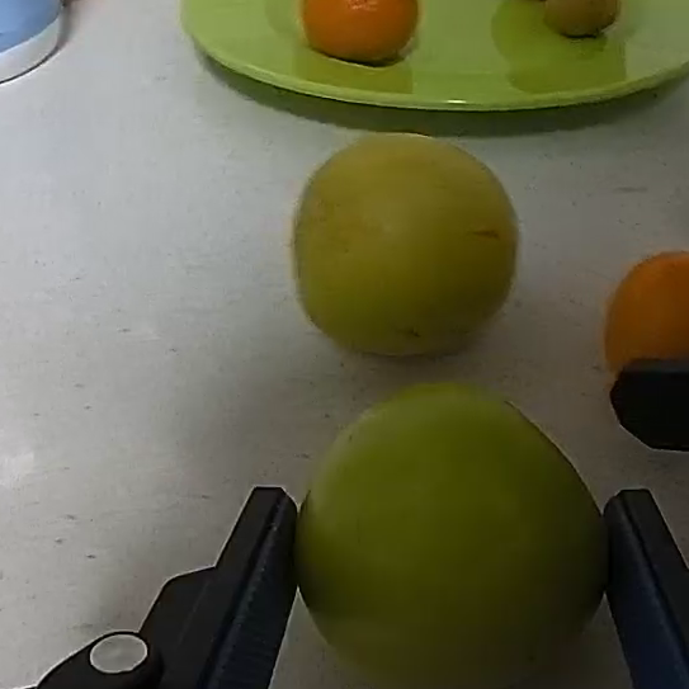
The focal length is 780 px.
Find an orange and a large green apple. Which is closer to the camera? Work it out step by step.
Orange: at (680, 302), depth ≈ 15.7 cm
Large green apple: at (447, 532), depth ≈ 9.8 cm
Comparison: 9.8 < 15.7
Answer: large green apple
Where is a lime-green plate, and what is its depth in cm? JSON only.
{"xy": [482, 51], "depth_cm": 27.8}
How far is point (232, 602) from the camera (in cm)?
8.7
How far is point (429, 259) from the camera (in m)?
0.153
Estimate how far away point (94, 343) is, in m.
0.182
